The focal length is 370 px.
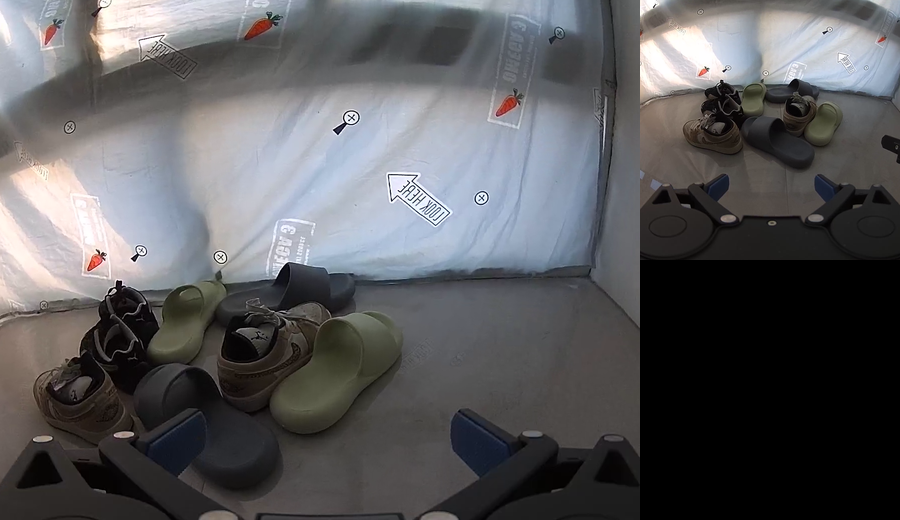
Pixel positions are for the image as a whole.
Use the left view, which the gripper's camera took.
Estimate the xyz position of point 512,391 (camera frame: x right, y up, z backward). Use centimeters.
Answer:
(28.3, -18.3, -47.0)

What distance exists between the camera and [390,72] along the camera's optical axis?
591 mm

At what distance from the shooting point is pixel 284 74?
1.959 feet

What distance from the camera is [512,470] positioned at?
63mm

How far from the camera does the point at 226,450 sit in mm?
391

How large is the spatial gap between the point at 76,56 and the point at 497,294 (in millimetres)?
1007

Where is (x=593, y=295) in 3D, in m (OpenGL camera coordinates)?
(0.613, -0.053, -0.676)

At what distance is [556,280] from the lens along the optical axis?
0.748 meters

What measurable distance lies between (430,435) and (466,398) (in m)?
0.087

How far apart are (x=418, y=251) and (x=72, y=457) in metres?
0.726

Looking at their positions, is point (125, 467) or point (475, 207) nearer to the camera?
point (125, 467)

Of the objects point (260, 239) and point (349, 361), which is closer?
point (349, 361)

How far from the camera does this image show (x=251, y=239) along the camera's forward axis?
0.744 metres

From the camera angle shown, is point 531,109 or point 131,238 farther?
point 131,238

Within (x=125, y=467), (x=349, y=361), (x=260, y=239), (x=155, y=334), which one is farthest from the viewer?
(x=260, y=239)

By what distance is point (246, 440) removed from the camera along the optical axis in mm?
403

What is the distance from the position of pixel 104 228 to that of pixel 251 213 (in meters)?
0.344

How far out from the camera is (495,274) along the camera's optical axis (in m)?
0.768

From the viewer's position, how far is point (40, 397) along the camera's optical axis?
45.7cm

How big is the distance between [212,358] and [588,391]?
0.623m

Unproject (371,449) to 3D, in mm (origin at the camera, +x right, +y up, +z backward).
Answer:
(64, -229, -412)

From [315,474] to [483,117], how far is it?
24.96 inches

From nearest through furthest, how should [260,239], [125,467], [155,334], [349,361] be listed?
[125,467] → [349,361] → [155,334] → [260,239]
